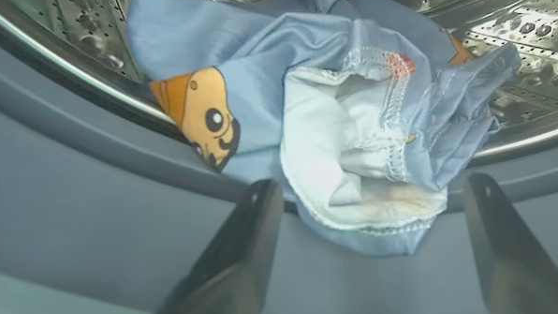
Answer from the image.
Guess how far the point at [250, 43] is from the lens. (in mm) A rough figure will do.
It's about 161mm away.
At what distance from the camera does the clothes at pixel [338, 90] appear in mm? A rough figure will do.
The clothes at pixel [338, 90] sits about 154mm away.
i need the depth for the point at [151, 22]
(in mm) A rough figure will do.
I'd say 170mm.
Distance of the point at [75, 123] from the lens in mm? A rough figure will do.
I'd estimate 152mm.
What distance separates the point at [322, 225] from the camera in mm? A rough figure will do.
About 146mm.
